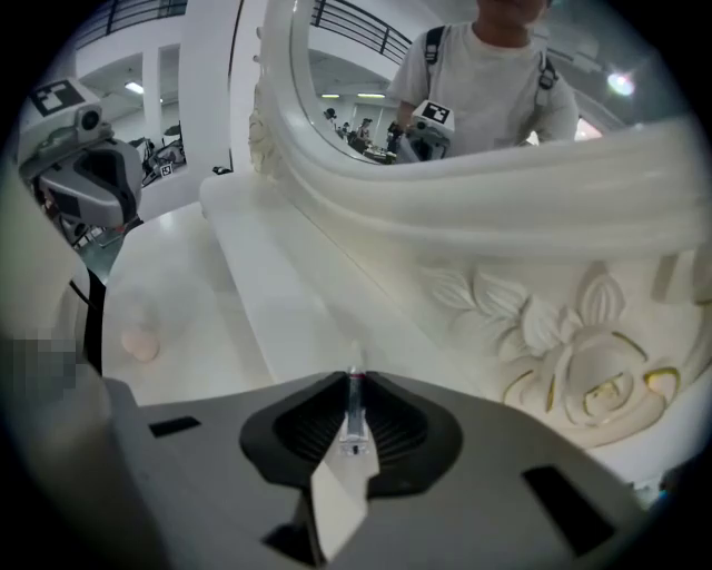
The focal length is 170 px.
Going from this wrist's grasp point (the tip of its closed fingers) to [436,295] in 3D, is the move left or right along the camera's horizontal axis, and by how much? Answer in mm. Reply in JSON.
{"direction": "right", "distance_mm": 65}

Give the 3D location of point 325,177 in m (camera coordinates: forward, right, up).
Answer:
(0.135, -0.030, 0.100)

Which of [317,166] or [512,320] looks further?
[317,166]

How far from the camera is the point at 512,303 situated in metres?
0.078

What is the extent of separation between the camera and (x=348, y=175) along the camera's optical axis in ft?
0.385

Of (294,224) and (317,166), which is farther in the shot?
(294,224)

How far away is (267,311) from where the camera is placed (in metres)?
0.129

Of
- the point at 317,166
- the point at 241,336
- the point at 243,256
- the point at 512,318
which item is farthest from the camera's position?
the point at 241,336

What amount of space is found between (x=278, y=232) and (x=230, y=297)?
12.8 centimetres

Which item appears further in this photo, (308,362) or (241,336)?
(241,336)

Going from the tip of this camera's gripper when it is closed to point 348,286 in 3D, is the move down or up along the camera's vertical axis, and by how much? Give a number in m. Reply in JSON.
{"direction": "up", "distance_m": 0.054}

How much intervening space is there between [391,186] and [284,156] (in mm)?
176

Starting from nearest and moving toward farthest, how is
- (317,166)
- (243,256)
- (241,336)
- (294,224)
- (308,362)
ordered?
(308,362) < (317,166) < (243,256) < (241,336) < (294,224)

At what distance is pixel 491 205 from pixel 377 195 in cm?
7.0

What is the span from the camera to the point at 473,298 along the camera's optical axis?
0.097m

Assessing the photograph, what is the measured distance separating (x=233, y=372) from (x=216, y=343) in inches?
1.89

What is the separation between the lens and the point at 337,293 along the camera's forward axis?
0.161m

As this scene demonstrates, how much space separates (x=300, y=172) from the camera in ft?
0.523

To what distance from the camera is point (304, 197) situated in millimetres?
193

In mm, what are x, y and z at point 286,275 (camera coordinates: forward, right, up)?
(158, -72, 12)

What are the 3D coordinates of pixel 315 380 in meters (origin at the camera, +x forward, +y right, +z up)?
(0.091, -0.026, -0.056)

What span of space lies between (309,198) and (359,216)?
0.307 ft

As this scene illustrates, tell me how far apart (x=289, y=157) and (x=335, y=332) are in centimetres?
20.8

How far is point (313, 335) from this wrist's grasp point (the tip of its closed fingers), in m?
0.038

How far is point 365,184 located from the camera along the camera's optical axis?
0.108 metres

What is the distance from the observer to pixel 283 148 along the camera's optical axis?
16.8cm

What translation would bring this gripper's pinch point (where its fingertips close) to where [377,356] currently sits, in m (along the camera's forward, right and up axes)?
(0.024, 0.022, -0.004)
